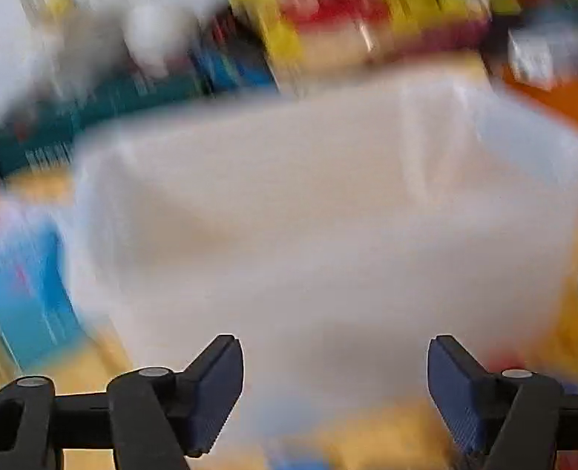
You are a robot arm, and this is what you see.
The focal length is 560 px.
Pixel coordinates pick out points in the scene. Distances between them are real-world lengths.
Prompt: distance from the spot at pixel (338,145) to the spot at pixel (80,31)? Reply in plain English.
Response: It comes to 393mm.

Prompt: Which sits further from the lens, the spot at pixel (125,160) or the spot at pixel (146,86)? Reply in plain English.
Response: That's the spot at pixel (146,86).

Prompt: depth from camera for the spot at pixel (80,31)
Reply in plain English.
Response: Looks like 588mm.

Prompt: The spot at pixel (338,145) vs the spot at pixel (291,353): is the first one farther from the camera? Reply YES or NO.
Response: YES

